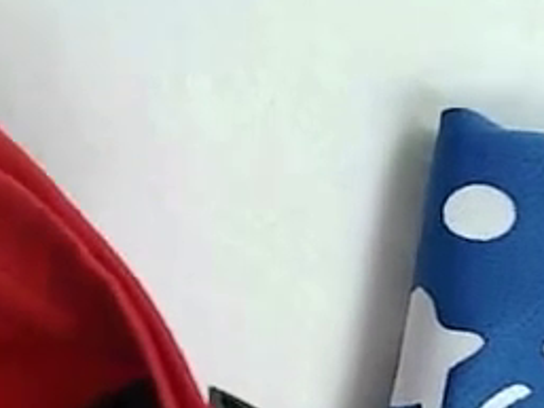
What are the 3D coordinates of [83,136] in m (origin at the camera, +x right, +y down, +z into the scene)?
(-0.035, -0.013, 0.178)

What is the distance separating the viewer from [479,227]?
16.4 cm

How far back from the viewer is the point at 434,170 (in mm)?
171

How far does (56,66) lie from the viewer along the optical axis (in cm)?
17.7

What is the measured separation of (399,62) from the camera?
18.0 centimetres

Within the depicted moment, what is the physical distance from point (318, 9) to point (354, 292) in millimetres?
53

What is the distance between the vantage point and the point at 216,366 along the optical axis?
181mm

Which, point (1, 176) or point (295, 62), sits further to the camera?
point (295, 62)

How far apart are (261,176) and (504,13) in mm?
54

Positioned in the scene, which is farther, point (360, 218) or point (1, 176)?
point (360, 218)

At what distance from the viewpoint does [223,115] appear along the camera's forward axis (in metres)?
0.179

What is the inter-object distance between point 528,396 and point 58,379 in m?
0.079

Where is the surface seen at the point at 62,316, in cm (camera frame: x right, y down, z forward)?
(-3.2, 1.7, 14.3)

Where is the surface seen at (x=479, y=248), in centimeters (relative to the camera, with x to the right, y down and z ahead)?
(3.5, 0.8, 16.4)

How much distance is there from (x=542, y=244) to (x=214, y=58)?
6.7 centimetres

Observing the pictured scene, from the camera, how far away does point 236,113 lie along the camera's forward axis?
17.9cm

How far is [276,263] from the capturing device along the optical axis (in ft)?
0.593

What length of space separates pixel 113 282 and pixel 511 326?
0.227 ft

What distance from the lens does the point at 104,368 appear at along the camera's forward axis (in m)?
0.144

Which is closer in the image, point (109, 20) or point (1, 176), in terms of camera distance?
point (1, 176)

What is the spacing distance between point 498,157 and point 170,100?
6.0 centimetres
